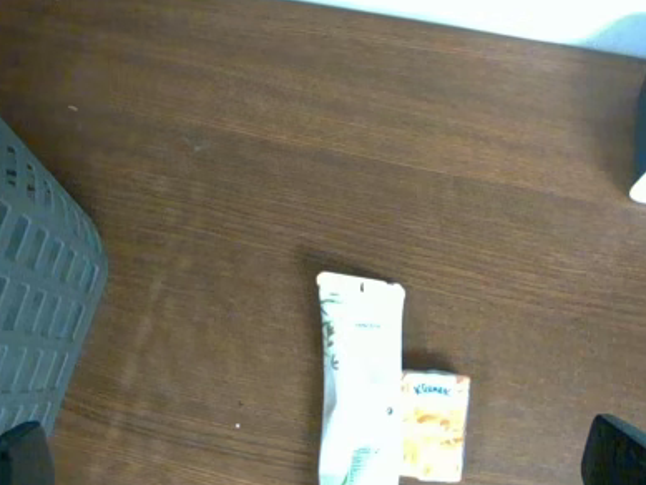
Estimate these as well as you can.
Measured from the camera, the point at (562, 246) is 0.45 meters away.
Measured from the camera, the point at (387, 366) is 0.39 meters away.
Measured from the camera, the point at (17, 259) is 0.30 meters away.
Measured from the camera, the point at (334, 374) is 0.40 meters away.
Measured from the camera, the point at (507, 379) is 0.42 meters away.
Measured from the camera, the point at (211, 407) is 0.43 meters away.
